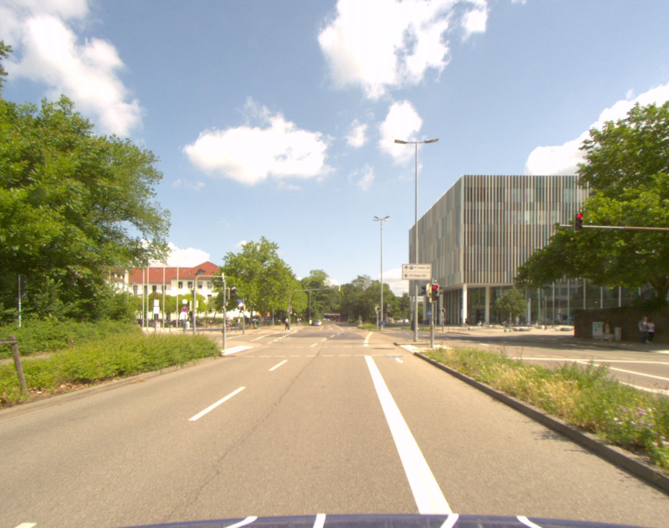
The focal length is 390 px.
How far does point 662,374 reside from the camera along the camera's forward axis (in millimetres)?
11722

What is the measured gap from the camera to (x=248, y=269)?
5493cm

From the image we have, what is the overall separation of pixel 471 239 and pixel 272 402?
71.9 metres

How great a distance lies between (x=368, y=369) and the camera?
11704 millimetres

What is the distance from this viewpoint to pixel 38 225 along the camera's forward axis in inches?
256

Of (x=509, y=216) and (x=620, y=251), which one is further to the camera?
(x=509, y=216)

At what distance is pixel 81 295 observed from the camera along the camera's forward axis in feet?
62.7

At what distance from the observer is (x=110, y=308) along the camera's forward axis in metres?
21.0

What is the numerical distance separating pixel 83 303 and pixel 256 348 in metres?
8.68

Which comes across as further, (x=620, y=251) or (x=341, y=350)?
(x=620, y=251)

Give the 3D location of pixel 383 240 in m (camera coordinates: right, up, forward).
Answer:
(5.95, 2.73, 50.94)

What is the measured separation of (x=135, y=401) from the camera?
25.0 ft

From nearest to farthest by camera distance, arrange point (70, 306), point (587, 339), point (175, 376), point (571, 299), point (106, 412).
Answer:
point (106, 412) < point (175, 376) < point (70, 306) < point (587, 339) < point (571, 299)

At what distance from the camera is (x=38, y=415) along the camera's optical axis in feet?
21.0

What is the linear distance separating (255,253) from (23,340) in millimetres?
42197

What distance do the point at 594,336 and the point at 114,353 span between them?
33485 millimetres

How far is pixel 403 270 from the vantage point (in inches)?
939

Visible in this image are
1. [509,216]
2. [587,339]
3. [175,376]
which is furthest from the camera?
[509,216]

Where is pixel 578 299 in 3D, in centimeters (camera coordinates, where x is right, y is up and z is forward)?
(4143, -627, 6827)

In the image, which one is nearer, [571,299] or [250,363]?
[250,363]

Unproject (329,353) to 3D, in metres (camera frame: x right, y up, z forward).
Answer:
(-0.29, -4.16, 17.70)

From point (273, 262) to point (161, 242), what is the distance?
864 inches

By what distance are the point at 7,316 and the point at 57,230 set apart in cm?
1040
